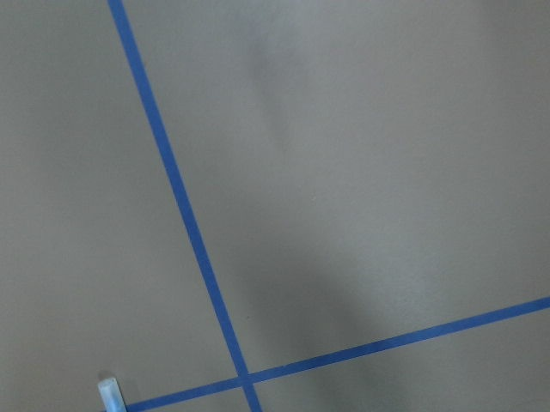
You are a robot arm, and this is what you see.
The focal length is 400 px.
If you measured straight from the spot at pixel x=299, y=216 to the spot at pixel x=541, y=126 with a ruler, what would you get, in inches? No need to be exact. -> 7 in.
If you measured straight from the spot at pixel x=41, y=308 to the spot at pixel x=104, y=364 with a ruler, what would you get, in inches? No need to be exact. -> 3 in.
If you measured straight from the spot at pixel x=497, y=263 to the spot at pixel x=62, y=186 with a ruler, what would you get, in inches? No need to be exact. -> 14 in.
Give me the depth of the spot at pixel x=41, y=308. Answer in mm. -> 333 mm.
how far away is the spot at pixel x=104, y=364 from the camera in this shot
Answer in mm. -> 344 mm.
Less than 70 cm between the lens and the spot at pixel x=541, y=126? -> Yes.
